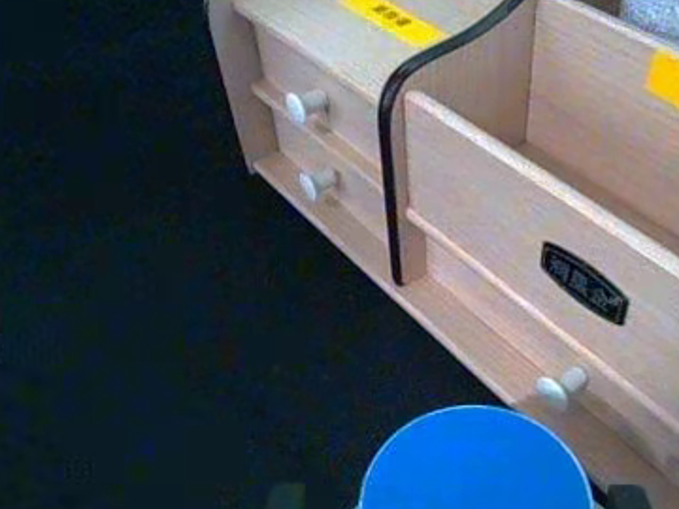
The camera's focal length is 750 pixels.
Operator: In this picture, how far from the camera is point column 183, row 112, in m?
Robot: The depth is 0.402 m.
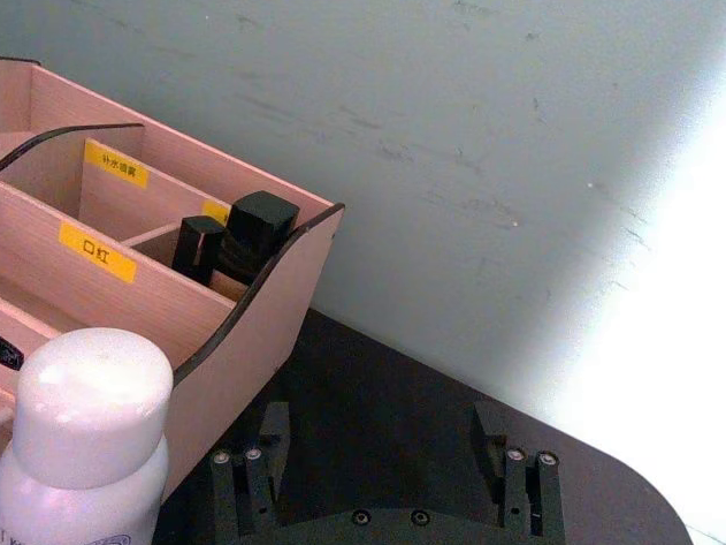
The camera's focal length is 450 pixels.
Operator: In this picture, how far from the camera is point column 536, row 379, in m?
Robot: The depth is 0.425 m.
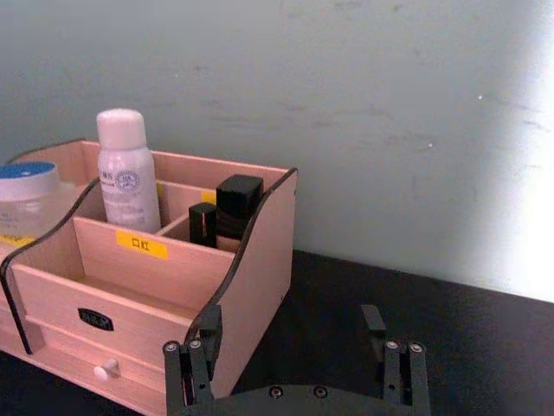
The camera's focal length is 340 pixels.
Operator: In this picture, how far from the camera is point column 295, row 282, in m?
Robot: The depth is 0.387 m.
